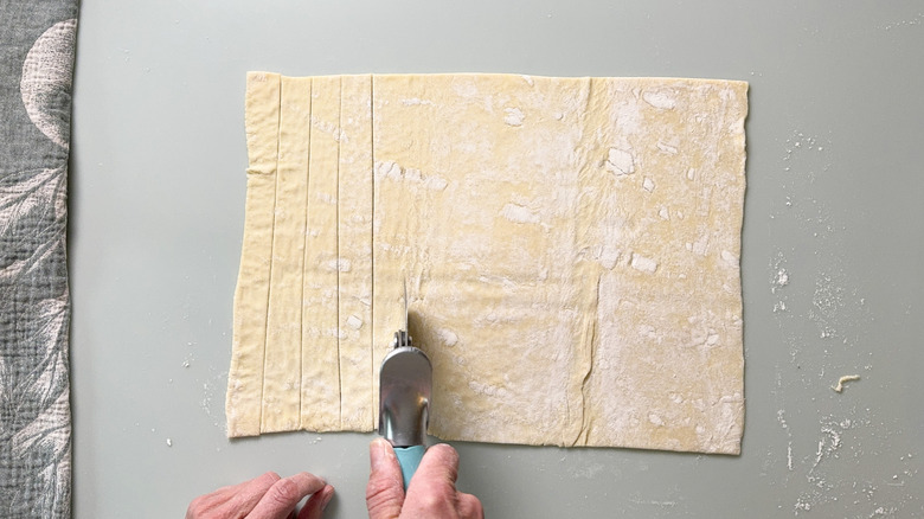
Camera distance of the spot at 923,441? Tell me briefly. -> 0.598 metres, roughly.
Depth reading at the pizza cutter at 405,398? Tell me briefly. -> 0.554 metres, roughly.
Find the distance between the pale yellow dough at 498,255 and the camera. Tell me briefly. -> 0.594 metres from the camera.
